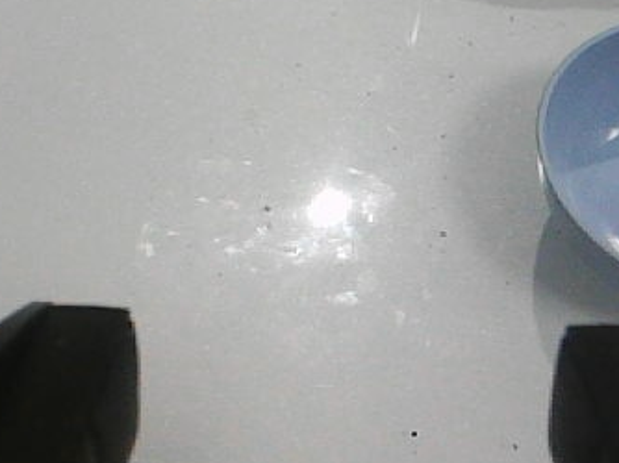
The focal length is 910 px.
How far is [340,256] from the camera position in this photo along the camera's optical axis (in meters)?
0.389

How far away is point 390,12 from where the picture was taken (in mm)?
459

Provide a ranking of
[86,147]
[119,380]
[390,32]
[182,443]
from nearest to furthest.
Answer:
[119,380]
[182,443]
[86,147]
[390,32]

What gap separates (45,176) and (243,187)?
0.089m

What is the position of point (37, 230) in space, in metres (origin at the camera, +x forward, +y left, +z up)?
(0.402, 0.117, 0.001)

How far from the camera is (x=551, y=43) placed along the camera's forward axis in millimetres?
445

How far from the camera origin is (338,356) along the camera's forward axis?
0.368 metres

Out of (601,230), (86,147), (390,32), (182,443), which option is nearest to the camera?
(182,443)

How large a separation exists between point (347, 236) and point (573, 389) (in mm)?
293

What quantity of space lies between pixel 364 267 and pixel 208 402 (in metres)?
0.084

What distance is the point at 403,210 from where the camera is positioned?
1.311 feet

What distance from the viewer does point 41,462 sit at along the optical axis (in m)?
0.089

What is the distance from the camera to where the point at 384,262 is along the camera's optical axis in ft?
1.272

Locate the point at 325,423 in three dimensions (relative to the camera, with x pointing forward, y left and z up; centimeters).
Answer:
(35.5, -0.6, -7.3)

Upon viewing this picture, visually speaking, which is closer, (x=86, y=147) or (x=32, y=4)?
(x=86, y=147)

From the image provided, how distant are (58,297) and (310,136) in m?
0.131

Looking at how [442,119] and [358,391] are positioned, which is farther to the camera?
[442,119]

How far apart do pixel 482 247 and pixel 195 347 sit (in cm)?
12.8

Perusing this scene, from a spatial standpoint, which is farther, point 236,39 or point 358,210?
point 236,39

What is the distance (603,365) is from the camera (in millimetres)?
101

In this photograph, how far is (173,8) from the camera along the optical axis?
46.5cm

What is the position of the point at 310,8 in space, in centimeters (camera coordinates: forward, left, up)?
(46.2, 0.0, 11.5)
